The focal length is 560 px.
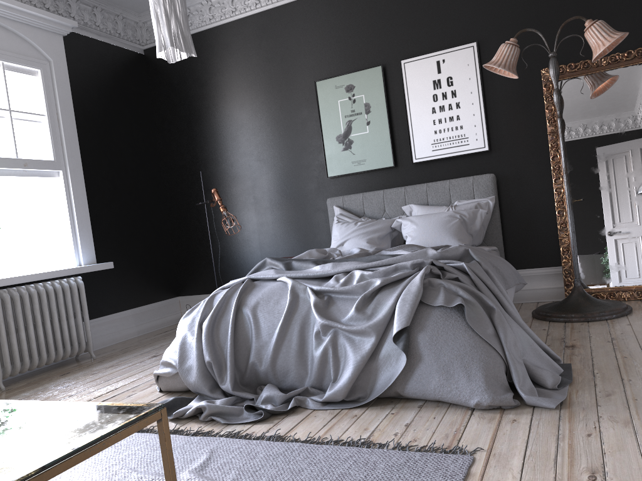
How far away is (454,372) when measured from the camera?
2.84m

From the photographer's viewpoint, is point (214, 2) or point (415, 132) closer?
point (415, 132)

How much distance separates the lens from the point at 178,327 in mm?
3795

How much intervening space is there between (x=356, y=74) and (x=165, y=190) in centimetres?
290

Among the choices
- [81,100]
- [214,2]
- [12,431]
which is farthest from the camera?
[214,2]

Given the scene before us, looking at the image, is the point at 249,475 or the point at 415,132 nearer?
the point at 249,475

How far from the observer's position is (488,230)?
17.7ft

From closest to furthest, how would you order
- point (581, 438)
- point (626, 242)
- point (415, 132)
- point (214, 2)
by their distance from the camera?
point (581, 438) < point (626, 242) < point (415, 132) < point (214, 2)

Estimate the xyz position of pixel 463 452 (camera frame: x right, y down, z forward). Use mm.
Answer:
(591, 837, 2312)

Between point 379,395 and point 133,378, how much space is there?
2239mm

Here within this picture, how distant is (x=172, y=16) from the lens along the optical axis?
246 centimetres

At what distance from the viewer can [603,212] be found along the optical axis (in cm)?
499

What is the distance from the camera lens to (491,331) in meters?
2.97

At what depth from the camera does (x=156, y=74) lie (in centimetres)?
705

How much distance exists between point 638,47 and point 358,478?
4638mm

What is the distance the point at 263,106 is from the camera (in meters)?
6.47

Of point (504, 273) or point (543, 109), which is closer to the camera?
point (504, 273)

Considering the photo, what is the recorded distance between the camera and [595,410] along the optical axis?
258cm

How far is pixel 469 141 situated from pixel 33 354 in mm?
4502

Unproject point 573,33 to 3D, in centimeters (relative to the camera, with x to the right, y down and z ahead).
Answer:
(231, -200, 508)

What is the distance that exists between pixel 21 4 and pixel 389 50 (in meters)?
3.59

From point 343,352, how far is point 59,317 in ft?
10.8

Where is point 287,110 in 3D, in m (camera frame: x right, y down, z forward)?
(-0.38, -1.61, 6.35)
